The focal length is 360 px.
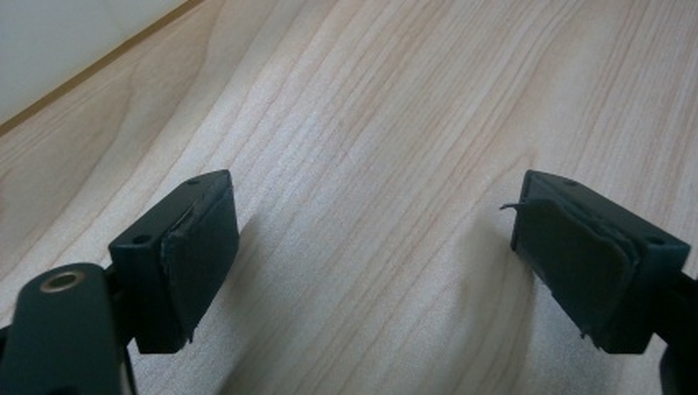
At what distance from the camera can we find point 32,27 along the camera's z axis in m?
0.108

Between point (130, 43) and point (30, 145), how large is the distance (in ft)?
0.162

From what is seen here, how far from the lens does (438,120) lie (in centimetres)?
11.9

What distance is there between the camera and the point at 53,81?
0.394ft

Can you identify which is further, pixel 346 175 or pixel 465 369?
pixel 346 175

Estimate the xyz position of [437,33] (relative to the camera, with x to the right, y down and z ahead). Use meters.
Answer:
(0.034, -0.063, 0.137)

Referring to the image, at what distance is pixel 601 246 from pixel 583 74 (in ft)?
0.293

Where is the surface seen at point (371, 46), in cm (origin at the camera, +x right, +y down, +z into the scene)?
(0.8, -5.7, 13.3)

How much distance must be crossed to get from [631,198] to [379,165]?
7.7cm

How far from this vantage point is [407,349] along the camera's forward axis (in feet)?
0.295

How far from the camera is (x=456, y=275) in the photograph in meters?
0.098

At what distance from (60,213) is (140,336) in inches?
2.72

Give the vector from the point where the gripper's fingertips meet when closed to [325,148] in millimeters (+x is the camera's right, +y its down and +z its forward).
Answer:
(-18, -18, 3)

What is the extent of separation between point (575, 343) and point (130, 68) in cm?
16.5

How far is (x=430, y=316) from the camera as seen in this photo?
0.093 meters

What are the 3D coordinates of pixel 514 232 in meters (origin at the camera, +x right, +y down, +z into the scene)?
(0.047, 0.010, 0.101)

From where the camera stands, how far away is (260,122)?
119 mm

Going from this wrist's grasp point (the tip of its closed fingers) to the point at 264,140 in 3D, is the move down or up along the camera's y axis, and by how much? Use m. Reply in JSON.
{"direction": "up", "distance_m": 0.020}

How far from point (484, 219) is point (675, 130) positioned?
7.6cm

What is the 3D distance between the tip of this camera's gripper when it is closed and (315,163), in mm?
24

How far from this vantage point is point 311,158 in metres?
0.113

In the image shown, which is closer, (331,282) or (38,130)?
(331,282)

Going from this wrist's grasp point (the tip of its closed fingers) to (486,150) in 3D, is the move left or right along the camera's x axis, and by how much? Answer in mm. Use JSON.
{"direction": "right", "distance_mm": 34}

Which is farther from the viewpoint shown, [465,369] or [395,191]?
[395,191]

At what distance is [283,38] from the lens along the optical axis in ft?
0.444
